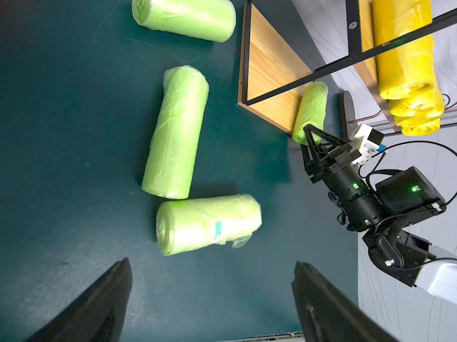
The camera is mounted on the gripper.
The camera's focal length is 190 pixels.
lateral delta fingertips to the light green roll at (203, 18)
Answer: left: 1.2 cm
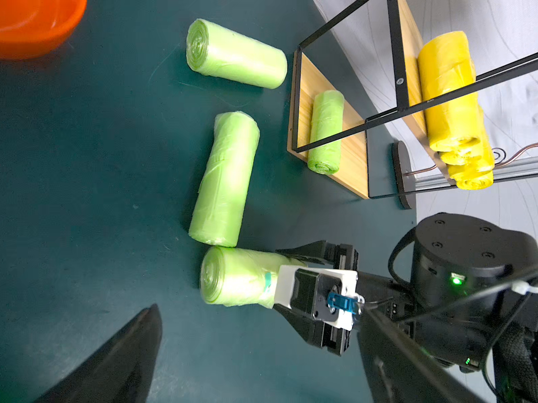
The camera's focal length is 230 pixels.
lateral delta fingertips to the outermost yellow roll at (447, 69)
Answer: right: 22.4 cm
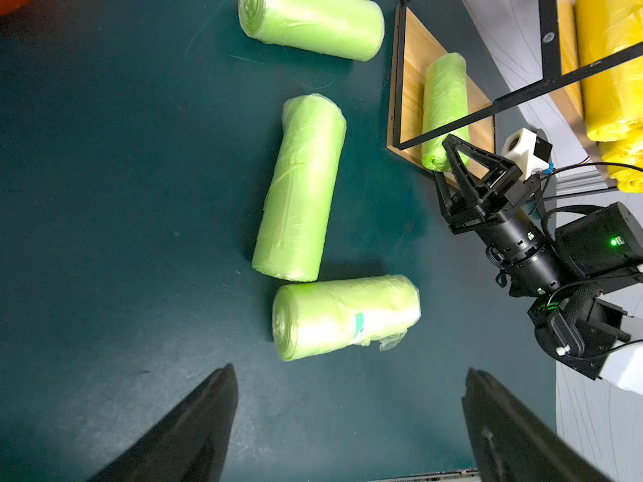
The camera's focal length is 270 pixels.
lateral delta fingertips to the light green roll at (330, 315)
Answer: left: 1.6 cm
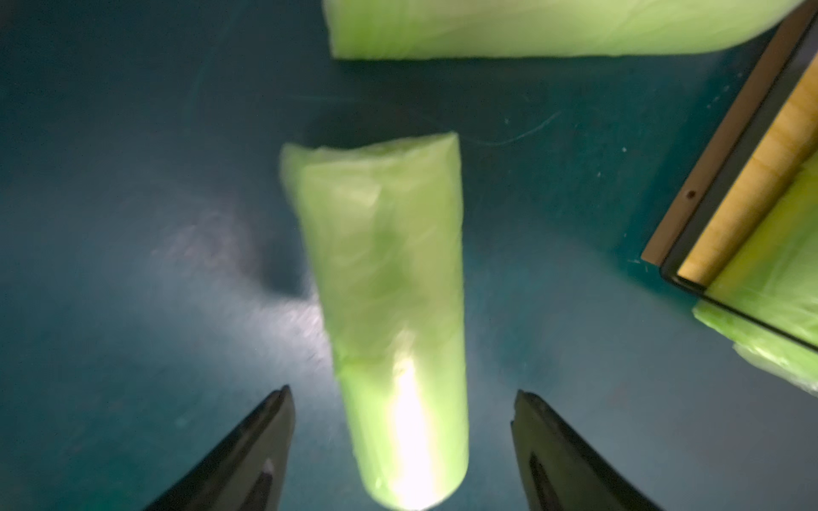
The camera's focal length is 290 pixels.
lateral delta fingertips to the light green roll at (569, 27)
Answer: right: 4.5 cm
